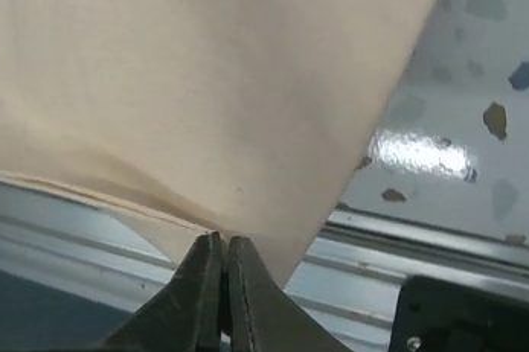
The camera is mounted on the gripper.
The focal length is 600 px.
<question>find the forward offset of the cloth at pixel column 150, row 12 from the fingertips along the tool axis</question>
<answer>19.4 centimetres</answer>
<question>Verify: TCP axis passes within 3 centimetres of the cloth at pixel column 150, row 12.</question>
<answer>no</answer>
